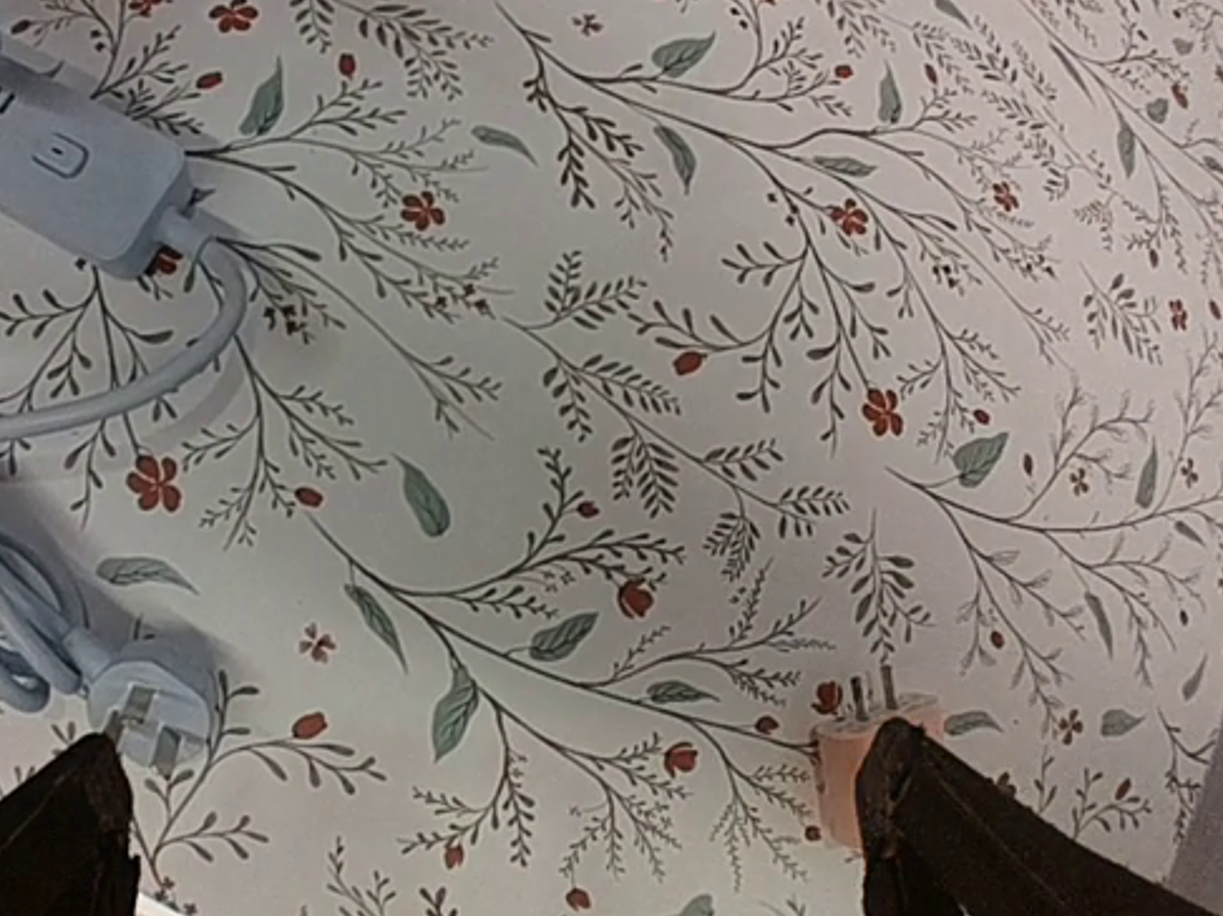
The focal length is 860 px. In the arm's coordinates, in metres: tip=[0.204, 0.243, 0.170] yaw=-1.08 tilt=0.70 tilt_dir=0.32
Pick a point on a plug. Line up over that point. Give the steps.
Plug: at (147, 705)
Going straight down, the gripper lands at: (416, 659)
Gap right in the image ≈ -0.077 m
Gap up in the image ≈ -0.012 m
Image right, in the arm's axes = (cos(yaw), sin(yaw)) = (cos(-1.08), sin(-1.08)) = (0.471, -0.882)
Image up, in the arm's axes = (-sin(yaw), cos(yaw)) = (0.882, 0.471)
Move = gap right × image right + gap up × image up = -0.077 × (0.471, -0.882) + (-0.012) × (0.882, 0.471) = (-0.047, 0.062) m
New position = tip + move = (0.204, 0.243) + (-0.047, 0.062) = (0.157, 0.305) m
Distance to move = √((-0.047)² + 0.062²) = 0.078 m
Lined up before the move (within 0.02 m)? 0.078 ≥ 0.02, so no
